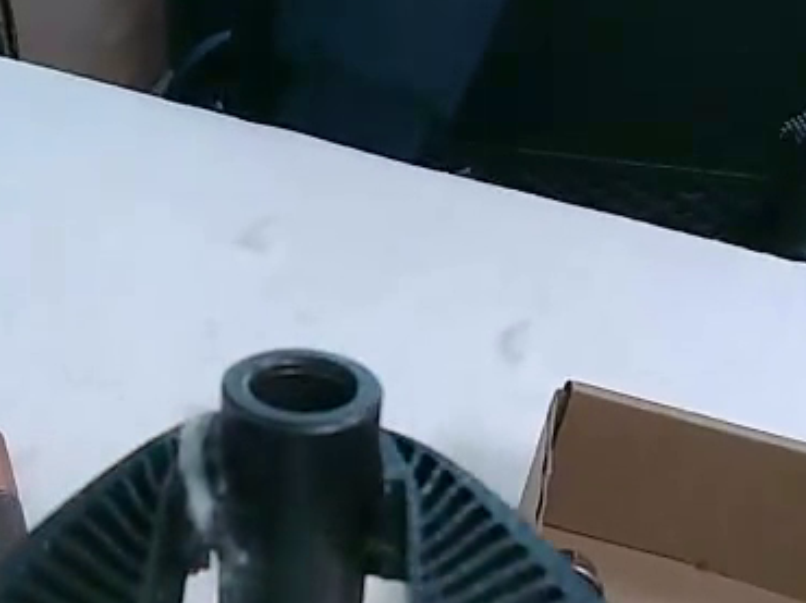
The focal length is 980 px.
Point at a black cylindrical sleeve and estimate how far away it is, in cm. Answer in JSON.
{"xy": [297, 525], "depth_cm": 11.5}
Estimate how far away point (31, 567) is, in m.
0.100
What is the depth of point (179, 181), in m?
0.433
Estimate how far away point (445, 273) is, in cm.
40.3
